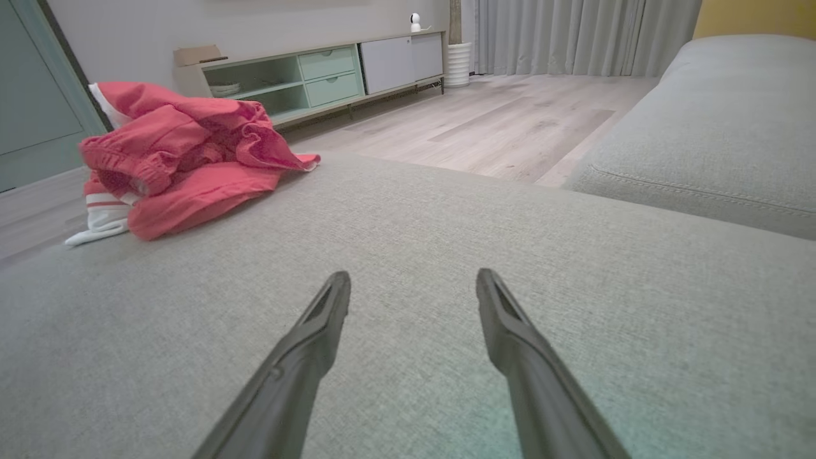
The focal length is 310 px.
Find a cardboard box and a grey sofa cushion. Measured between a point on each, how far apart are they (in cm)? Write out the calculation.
Cardboard box: pixel (188, 56), depth ≈ 157.9 cm
Grey sofa cushion: pixel (706, 155), depth ≈ 36.2 cm
Gap in the image plane ≈ 175.6 cm
Depth gap = 157.9 - 36.2 = 121.7 cm
Total distance = √(gap in the image plane² + depth gap²) = √(175.6² + 121.7²) = 213.6 cm
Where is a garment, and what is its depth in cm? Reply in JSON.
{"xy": [194, 155], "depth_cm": 31.0}
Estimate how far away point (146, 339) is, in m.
0.179
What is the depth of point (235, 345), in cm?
16.3
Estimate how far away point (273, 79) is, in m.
1.867
